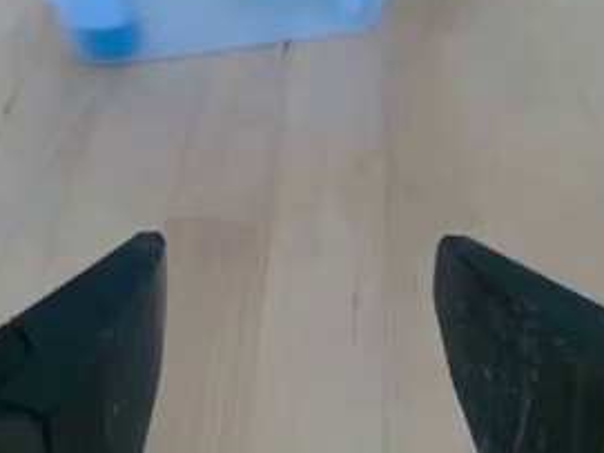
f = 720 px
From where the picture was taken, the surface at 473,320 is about 94 mm away.
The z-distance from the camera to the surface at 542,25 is 393 mm.
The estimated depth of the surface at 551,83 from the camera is 366 mm.
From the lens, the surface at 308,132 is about 345 mm away.
